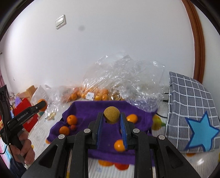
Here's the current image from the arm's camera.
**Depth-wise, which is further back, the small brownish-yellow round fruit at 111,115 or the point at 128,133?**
small brownish-yellow round fruit at 111,115

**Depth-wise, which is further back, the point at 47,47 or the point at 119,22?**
point at 47,47

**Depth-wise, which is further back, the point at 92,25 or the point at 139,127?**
point at 92,25

